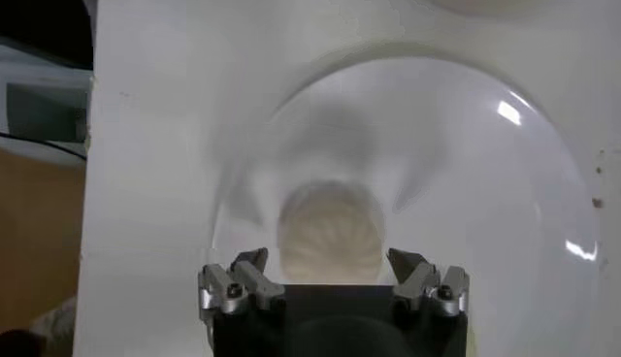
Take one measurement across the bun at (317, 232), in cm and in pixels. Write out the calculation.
Real span ≈ 8.8 cm
Edges: (277, 232), (384, 232)
Span in pixels = 384 - 277 = 107 px
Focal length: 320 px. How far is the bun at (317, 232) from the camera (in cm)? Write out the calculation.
Distance = focal length · real span / span in pixels = 320 · 8.8 / 107 = 26.3 cm
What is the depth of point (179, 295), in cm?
25.1
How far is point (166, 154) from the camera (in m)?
0.25
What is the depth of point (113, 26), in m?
0.25
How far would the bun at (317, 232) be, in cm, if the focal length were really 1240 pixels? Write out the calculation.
Distance = focal length · real span / span in pixels = 1240 · 8.8 / 107 = 102.0 cm
